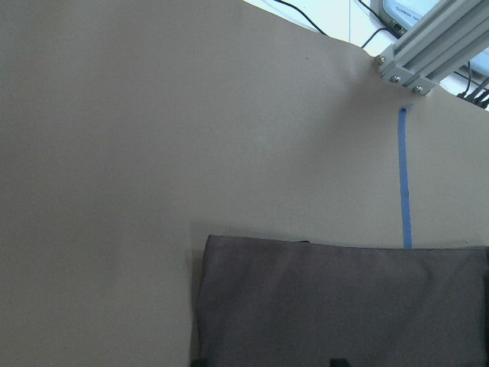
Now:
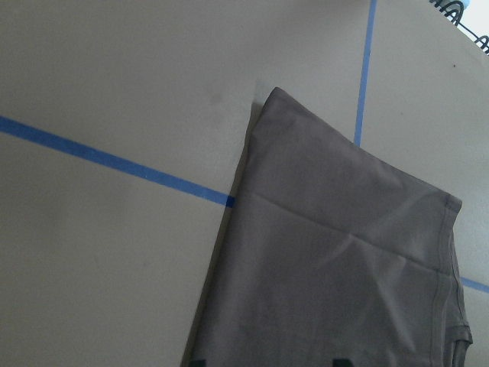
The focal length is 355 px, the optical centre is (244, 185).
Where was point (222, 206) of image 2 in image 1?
out of view
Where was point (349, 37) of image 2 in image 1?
[379, 184]
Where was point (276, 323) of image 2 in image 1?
out of view
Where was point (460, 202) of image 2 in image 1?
out of view
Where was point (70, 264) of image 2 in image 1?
out of view
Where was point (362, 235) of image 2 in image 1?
out of view
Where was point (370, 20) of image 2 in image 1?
[400, 152]
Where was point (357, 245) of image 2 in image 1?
out of view
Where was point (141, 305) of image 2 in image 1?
out of view
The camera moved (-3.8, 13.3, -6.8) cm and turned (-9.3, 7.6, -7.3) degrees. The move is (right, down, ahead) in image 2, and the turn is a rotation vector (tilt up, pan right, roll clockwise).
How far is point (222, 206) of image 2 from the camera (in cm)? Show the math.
In image 1: out of view, so can't triangulate
Depth by eye ≈ 30.2 cm
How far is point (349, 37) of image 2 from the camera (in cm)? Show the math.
In image 1: (379, 184)
Lens distortion: small
Corrected for the turn = (379, 184) rotated by (9.3, -7.6, 7.3) degrees = (331, 141)
Shift in y = 141 − 37 = 104 px
Pixels from centre = 141 − 185 = -44 px
Depth = (focal length × move down − pixels from centre × move ahead) / shift = (355 × 13.3 − (-44) × (-6.8)) / 104 = (4721.5 − 299.2) / 104 = 4422.3 / 104 = 42.5 cm
